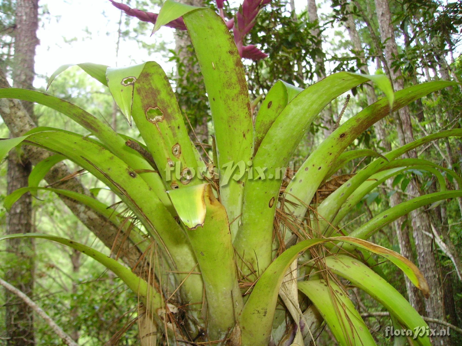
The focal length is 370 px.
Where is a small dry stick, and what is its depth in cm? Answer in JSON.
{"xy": [341, 113], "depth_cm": 69.4}
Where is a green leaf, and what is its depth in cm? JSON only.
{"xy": [224, 102], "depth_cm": 56.5}
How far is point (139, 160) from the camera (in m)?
0.66
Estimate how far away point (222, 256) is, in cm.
53.4
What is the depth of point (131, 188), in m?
0.60
